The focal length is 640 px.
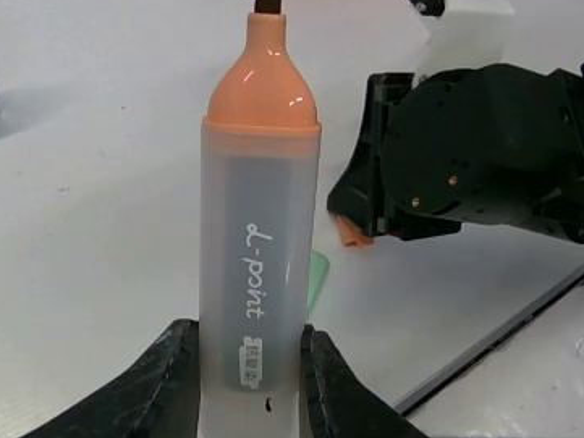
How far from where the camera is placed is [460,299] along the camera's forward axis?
1.588 ft

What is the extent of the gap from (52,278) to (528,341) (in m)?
0.349

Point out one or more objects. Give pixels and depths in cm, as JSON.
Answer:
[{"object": "small orange cap", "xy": [347, 228], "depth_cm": 46.3}, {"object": "uncapped orange-tipped highlighter", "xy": [259, 238], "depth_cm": 12.6}]

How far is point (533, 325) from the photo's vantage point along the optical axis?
492 millimetres

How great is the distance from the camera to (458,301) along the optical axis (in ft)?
1.584

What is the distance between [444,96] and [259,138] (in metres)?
0.165

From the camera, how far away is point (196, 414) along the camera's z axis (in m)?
0.130

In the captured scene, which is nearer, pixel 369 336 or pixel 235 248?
pixel 235 248

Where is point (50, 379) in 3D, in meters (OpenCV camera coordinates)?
(-0.145, 0.096, 0.371)

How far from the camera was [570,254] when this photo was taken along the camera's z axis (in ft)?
1.761

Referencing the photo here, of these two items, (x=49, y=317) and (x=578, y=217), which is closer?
(x=578, y=217)

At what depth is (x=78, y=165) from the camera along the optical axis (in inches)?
16.97

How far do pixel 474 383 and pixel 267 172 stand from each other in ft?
1.257

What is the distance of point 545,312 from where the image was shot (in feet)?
1.641

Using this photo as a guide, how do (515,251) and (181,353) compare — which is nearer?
(181,353)

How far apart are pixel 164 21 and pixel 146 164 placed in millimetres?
126

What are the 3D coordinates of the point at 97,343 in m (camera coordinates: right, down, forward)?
(-0.121, 0.078, 0.388)

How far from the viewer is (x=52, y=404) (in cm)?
36.5
